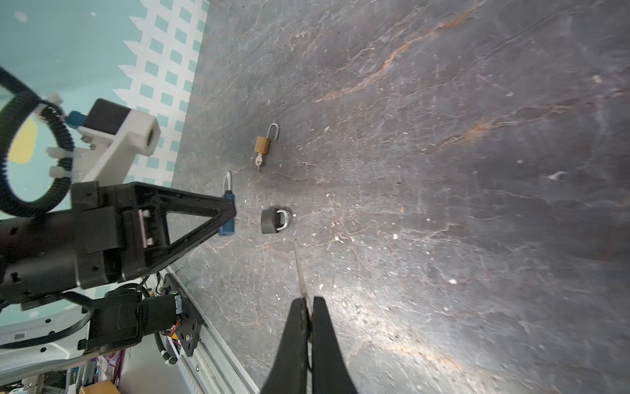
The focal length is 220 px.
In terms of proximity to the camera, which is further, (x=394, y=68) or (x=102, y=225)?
(x=394, y=68)

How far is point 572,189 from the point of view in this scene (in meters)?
0.14

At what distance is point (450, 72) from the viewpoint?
0.20 m

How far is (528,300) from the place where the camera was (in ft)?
0.48

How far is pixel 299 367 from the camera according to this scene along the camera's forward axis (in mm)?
60

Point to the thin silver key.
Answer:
[299, 270]

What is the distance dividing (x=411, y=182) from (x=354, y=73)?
142mm

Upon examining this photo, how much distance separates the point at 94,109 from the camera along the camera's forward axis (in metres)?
0.19

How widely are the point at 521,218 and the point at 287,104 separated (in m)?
0.29

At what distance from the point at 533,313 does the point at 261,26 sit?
1.685ft

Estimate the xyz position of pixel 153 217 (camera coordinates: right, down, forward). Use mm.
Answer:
(-123, 22, 174)

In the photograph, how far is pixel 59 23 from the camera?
1.608ft

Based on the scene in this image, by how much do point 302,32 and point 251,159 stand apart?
7.89 inches

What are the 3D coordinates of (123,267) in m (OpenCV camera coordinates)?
(-0.130, 0.052, 0.153)

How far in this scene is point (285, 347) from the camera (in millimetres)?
67

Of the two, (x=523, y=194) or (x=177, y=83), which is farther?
(x=177, y=83)

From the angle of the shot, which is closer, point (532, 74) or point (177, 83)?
point (532, 74)

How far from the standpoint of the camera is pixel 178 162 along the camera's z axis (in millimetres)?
610
